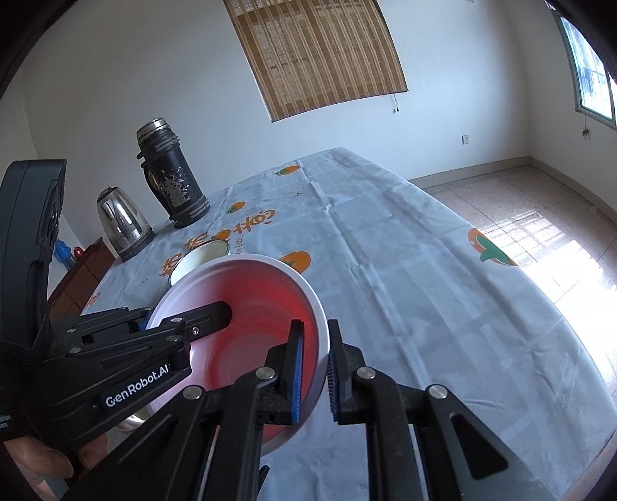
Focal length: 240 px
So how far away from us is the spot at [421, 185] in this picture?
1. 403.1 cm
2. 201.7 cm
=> 2. 201.7 cm
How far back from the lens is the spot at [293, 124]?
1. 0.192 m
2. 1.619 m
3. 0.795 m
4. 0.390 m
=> 2. 1.619 m
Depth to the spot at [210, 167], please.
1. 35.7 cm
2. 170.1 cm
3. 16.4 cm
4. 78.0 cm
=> 2. 170.1 cm
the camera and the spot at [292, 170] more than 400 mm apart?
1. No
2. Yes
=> 2. Yes
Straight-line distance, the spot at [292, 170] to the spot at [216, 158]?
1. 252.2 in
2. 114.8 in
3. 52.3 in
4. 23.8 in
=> 3. 52.3 in
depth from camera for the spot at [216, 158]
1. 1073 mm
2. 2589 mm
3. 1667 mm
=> 3. 1667 mm
